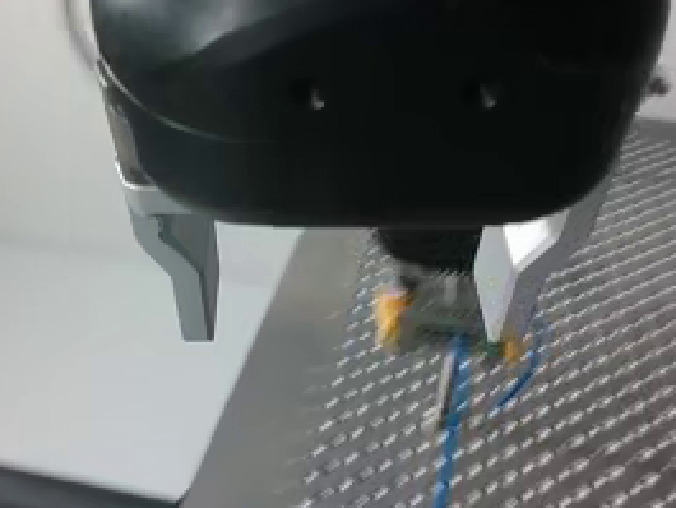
1. Let me know the depth of point column 378, row 391. [cm]
Point column 378, row 391 lies at roughly 50.0 cm from the camera.
2. Along the optical axis, what's the offset from point column 452, row 256 to point column 656, row 210, in cm?
From the viewpoint, point column 656, row 210 is farther than point column 452, row 256 by approximately 39.9 cm.
3. How far from the camera would you say point column 197, row 351 is, in cm?
Relative to the camera, point column 197, row 351 sits at a depth of 158.1 cm.
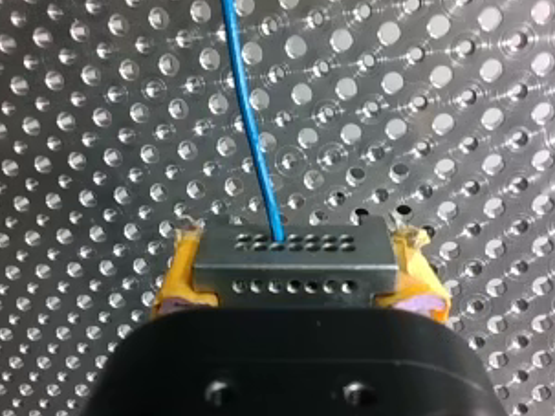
4. Let me know the depth of point column 151, row 272. [cm]
Point column 151, row 272 lies at roughly 29.8 cm from the camera.
5. How far from the camera would you say point column 193, row 8 is, in cm?
Relative to the camera, point column 193, row 8 sits at a depth of 24.5 cm.
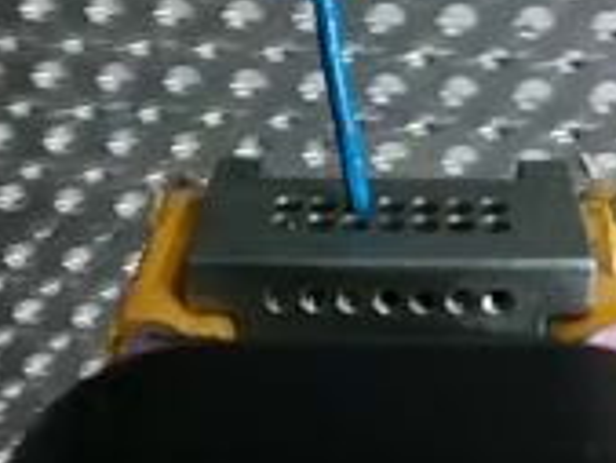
6. Let me know the depth of point column 329, row 209. [cm]
Point column 329, row 209 lies at roughly 12.5 cm from the camera.
7. How far from the camera would you say point column 45, row 114 is, in cm?
Relative to the camera, point column 45, row 114 sits at a depth of 33.1 cm.
